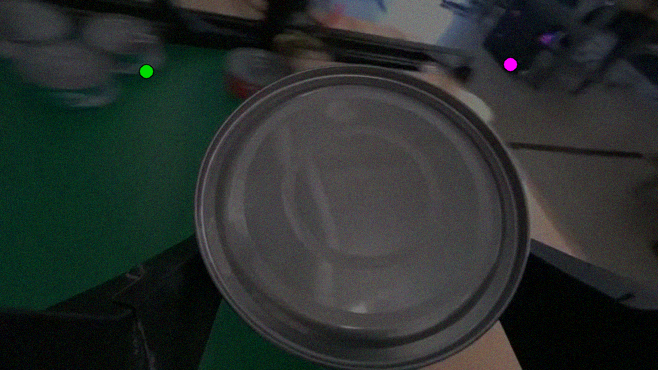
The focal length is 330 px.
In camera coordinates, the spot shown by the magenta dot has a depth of 302.8 cm.
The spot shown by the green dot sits 45.0 cm from the camera.
